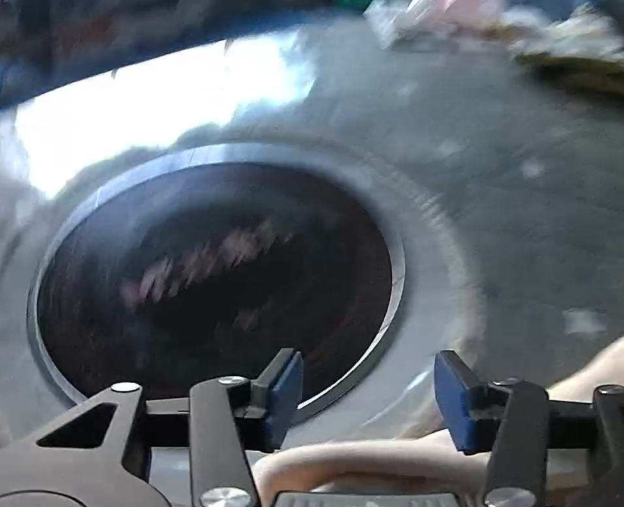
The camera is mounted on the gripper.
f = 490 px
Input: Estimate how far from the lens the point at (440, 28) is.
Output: Approximately 58.2 centimeters.
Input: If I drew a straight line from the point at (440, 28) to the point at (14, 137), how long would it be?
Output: Roughly 53.4 centimeters.
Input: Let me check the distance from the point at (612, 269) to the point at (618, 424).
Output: 24.3 centimeters or so.
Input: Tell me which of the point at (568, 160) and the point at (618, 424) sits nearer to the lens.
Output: Should be the point at (618, 424).
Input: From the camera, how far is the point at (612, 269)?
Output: 27.3 centimeters, roughly.
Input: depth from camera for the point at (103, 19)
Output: Close to 144.7 centimeters.
